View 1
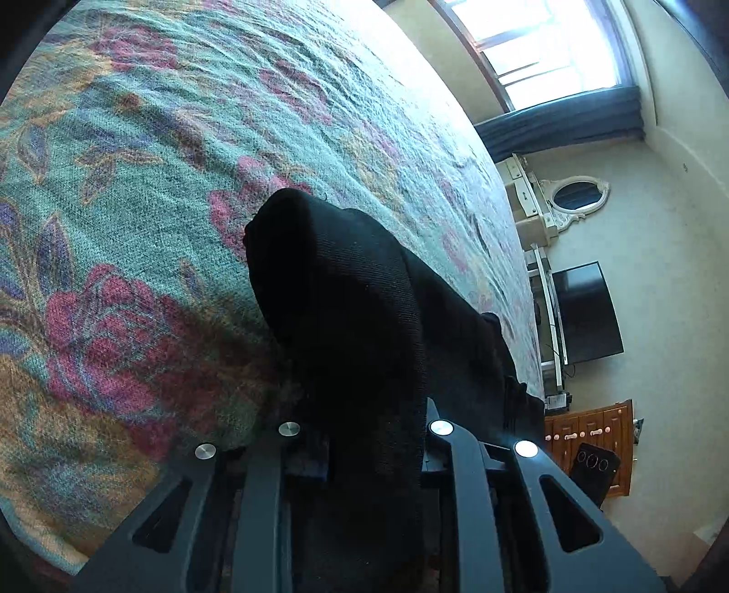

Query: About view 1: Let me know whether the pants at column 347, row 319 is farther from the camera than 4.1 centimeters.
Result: yes
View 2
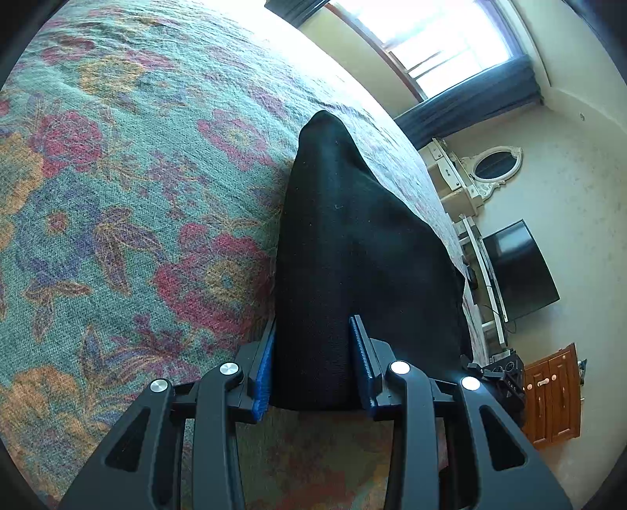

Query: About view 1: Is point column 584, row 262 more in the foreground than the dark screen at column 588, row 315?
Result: no
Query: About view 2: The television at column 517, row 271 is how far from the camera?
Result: From the lens, the television at column 517, row 271 is about 146.0 centimeters away.
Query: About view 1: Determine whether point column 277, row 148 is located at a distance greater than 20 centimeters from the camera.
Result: no
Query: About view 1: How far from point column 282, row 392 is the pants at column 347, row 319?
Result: Between the pants at column 347, row 319 and point column 282, row 392, the distance is 5.2 centimeters.
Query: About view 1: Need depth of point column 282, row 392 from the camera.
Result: Looking through the camera, point column 282, row 392 is about 11.4 centimeters away.
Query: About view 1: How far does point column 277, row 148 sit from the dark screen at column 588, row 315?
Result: The Euclidean distance from the dark screen at column 588, row 315 to point column 277, row 148 measures 239.7 centimeters.
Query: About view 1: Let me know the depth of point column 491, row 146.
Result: Measured from the camera, point column 491, row 146 is 266.2 centimeters away.
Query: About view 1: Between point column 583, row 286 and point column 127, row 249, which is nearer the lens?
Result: Between point column 127, row 249 and point column 583, row 286, the lens is nearest to point column 127, row 249.
